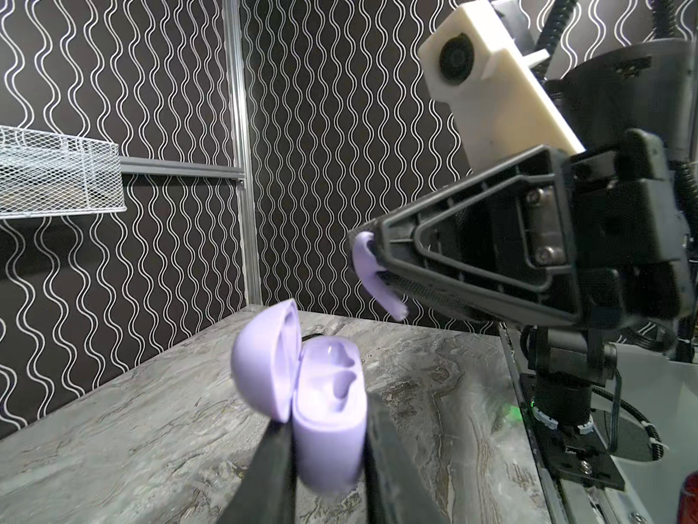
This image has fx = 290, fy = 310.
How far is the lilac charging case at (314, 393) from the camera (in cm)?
7.5
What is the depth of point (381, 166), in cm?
76.0
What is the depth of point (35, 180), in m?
0.396
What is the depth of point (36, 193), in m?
0.399
